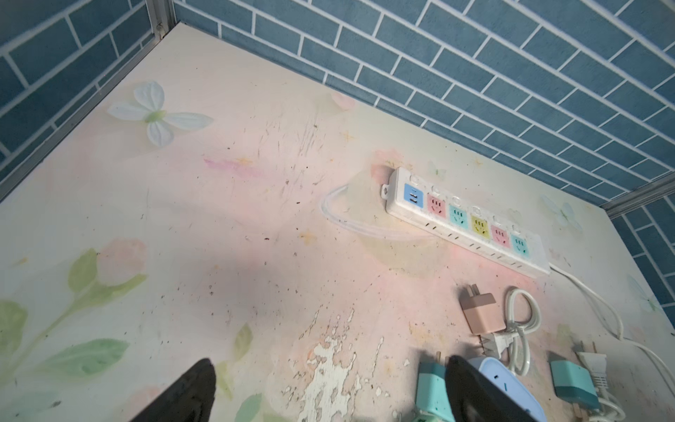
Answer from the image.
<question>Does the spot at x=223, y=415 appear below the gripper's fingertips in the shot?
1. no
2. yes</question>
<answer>2</answer>
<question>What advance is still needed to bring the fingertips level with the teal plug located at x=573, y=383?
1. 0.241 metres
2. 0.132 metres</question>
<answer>2</answer>
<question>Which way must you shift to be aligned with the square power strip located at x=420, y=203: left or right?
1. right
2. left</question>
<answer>1</answer>
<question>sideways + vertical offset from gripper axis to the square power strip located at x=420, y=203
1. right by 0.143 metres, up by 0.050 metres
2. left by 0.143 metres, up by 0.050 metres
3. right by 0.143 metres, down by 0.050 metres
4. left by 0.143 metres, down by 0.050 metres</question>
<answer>3</answer>
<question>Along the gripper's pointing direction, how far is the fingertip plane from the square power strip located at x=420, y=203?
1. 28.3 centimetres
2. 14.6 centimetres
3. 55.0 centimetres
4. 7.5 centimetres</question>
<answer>1</answer>
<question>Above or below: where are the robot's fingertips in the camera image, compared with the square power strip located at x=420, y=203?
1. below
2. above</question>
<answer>1</answer>
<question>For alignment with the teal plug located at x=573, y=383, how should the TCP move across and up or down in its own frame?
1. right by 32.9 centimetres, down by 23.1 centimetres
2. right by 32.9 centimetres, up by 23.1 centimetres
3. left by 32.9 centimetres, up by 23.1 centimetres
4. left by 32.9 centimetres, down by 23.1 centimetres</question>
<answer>1</answer>
